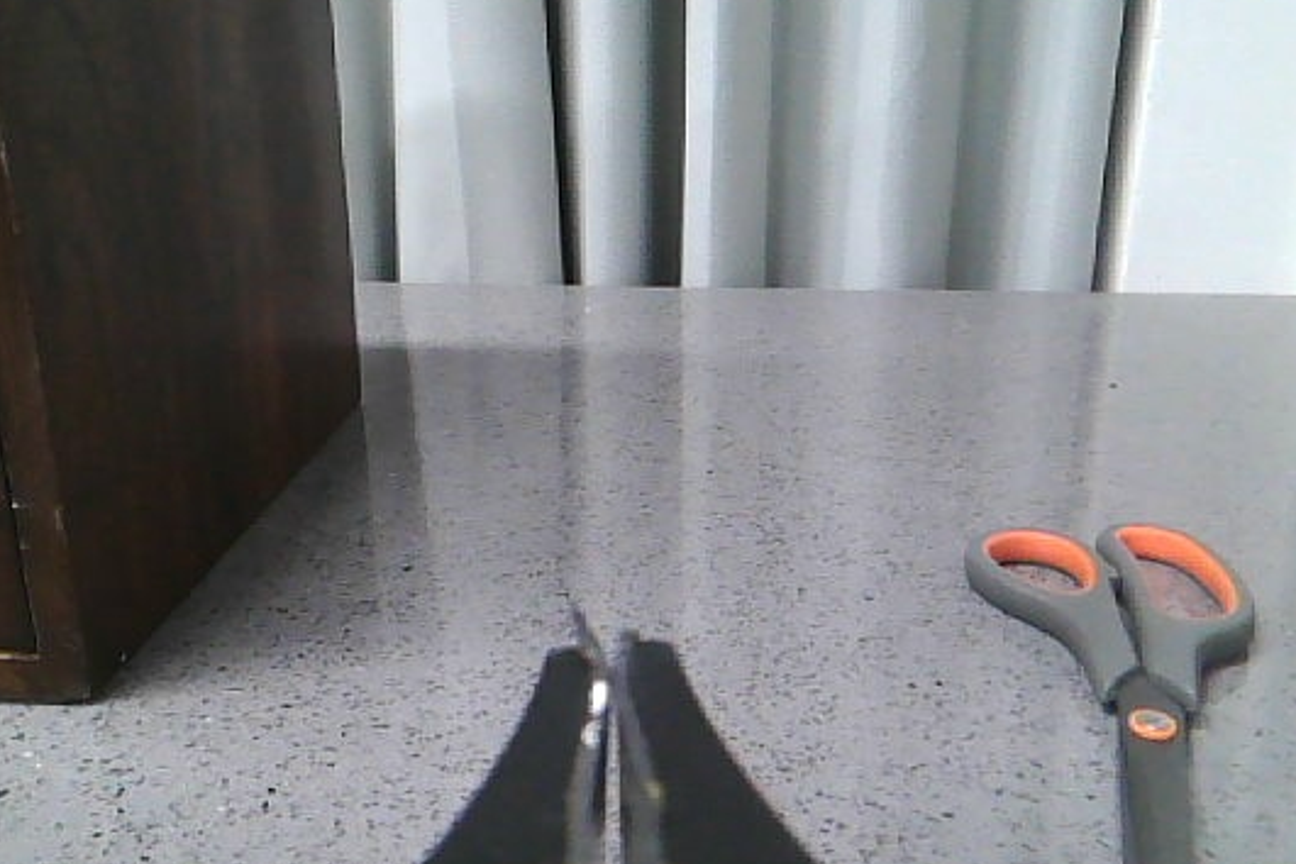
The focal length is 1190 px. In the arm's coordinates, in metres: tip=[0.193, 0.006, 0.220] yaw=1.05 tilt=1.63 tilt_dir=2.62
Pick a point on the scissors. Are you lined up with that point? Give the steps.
Scissors: at (1126, 687)
Going straight down, the gripper lands: below the image
Offset right in the image ≈ 0.129 m
Offset up in the image ≈ 0.170 m
Image right, in the arm's axes = (cos(yaw), sin(yaw)) = (cos(1.05), sin(1.05)) = (0.498, 0.867)
Image up, in the arm's axes = (-sin(yaw), cos(yaw)) = (-0.867, 0.498)
Move = offset right × image right + offset up × image up = 0.129 × (0.498, 0.867) + 0.170 × (-0.867, 0.498) = (-0.083, 0.197) m
New position = tip + move = (0.193, 0.006) + (-0.083, 0.197) = (0.110, 0.203) m
Length of the move = √((-0.083)² + 0.197²) = 0.214 m
Lined up (within 0.02 m)? 0.214 ≥ 0.02, so no
